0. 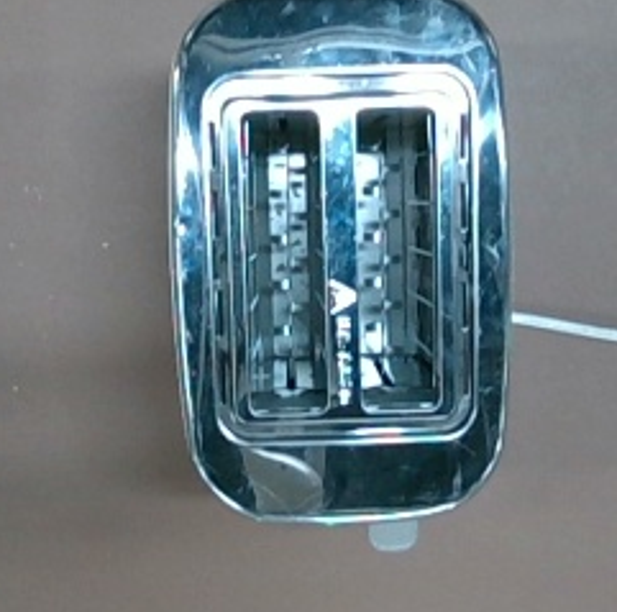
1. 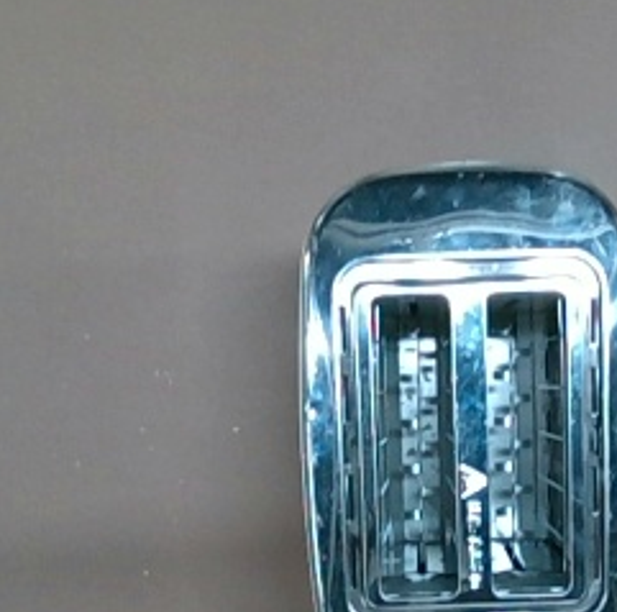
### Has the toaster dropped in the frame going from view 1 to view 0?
no

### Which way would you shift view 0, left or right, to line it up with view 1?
right

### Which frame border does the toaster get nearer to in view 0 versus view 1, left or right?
left

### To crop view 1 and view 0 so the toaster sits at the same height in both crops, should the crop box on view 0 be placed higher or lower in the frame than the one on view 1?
higher

